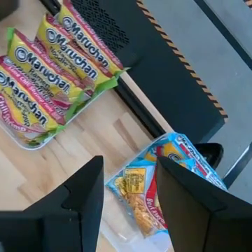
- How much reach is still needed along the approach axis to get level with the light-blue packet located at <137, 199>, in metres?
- 0.196 m.
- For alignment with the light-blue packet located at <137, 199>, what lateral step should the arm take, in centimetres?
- Right 3.2 cm.
